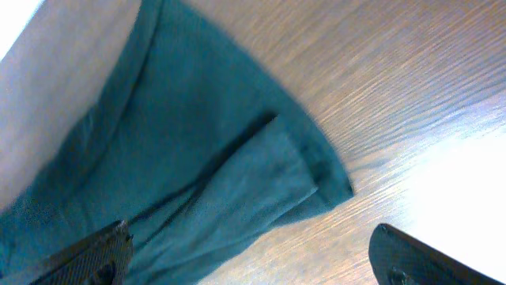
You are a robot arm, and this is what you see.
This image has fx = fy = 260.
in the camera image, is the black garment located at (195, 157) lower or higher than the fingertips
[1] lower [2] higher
[2] higher

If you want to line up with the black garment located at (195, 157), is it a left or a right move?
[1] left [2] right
[1] left

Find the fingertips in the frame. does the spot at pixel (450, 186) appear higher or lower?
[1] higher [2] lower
[1] higher

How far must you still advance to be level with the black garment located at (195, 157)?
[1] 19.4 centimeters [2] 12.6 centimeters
[1] 19.4 centimeters

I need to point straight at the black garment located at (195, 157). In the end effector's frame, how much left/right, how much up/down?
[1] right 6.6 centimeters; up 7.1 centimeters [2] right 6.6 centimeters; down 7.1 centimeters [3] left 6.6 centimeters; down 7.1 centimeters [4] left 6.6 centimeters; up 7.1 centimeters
[3] left 6.6 centimeters; down 7.1 centimeters

